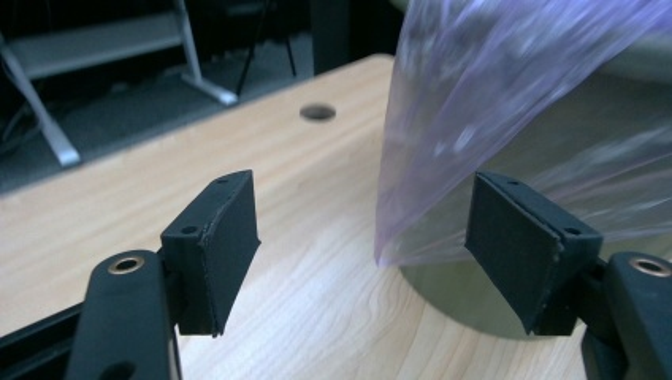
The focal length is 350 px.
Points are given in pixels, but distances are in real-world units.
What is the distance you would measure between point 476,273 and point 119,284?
191 millimetres

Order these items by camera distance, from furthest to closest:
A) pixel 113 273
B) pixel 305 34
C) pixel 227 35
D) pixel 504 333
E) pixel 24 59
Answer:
1. pixel 305 34
2. pixel 227 35
3. pixel 24 59
4. pixel 504 333
5. pixel 113 273

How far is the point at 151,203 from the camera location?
0.322m

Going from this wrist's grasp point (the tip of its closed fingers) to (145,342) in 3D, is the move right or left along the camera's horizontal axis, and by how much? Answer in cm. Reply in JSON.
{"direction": "left", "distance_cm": 3.8}

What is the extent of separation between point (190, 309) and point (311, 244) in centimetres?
21.5

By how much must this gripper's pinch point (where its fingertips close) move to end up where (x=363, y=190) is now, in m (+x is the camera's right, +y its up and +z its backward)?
(0.018, 0.001, -0.235)

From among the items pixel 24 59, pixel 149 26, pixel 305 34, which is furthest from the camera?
pixel 305 34

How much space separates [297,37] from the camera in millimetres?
2549

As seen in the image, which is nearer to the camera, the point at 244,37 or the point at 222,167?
the point at 222,167

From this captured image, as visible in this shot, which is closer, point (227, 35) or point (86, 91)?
point (86, 91)

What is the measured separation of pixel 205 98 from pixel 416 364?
1.914 meters

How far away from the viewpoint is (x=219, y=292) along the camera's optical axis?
0.079 m

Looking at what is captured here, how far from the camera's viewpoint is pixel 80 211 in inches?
12.24

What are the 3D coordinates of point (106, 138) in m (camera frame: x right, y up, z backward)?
(-1.031, 0.233, -1.536)

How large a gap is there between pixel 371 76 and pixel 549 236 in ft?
1.750

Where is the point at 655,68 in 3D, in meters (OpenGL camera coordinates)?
(0.105, 0.040, -0.113)

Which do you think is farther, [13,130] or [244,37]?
[244,37]

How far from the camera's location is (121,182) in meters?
0.343

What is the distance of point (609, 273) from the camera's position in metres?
0.066

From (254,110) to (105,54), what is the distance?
158.4 cm

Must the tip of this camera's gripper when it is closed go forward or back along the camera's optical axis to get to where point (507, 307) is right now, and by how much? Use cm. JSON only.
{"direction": "forward", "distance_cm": 9.9}

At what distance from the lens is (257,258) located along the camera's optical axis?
0.278 meters

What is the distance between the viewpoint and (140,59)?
1909 millimetres

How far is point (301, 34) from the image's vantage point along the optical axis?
2523 millimetres

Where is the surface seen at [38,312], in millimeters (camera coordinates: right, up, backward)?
(-206, -85, -236)

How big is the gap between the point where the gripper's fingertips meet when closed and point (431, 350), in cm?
16.3

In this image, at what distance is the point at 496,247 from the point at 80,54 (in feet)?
6.449
